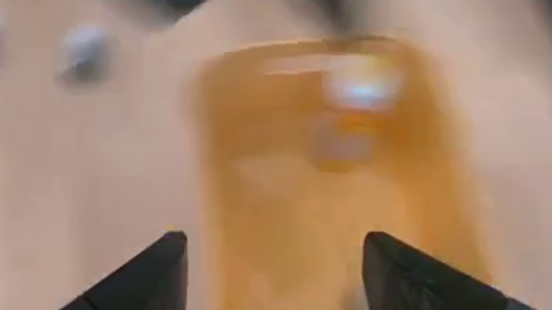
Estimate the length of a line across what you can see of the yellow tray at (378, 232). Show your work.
Real size ≈ 15.5 cm
Edge pixels: (210, 242), (474, 227)
Size in pixels = √((474 − 210)² + (242 − 227)²) = 264 px
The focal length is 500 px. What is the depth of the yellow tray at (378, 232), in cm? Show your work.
Distance = focal length × real size ÷ size in pixels = 500 × 15.5 ÷ 264 = 29.4 cm
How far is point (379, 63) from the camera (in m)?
0.252
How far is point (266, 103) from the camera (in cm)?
33.0
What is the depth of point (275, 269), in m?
0.320
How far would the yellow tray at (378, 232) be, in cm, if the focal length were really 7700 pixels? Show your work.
Distance = focal length × real size ÷ size in pixels = 7700 × 15.5 ÷ 264 = 452.1 cm
